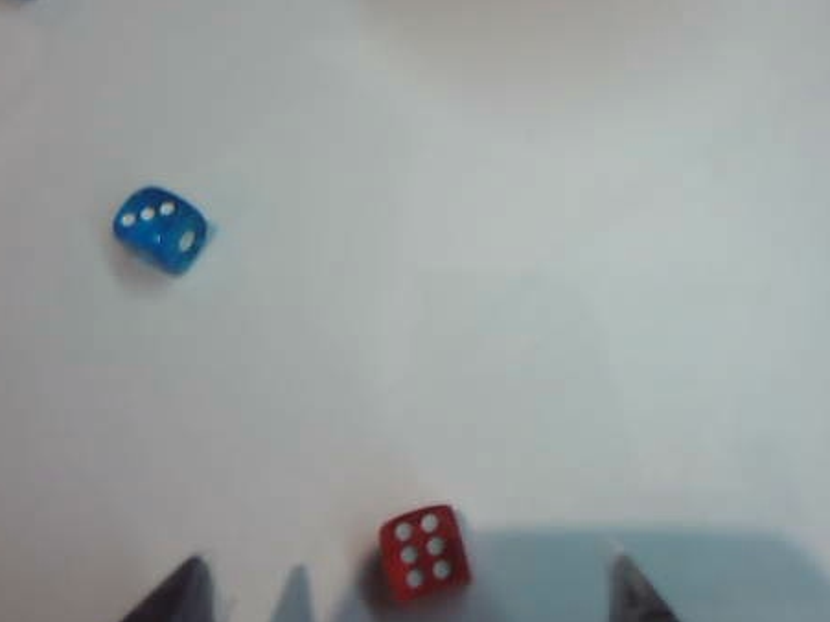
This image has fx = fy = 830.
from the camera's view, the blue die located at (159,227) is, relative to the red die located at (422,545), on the left.
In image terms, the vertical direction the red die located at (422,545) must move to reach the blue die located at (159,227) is up.
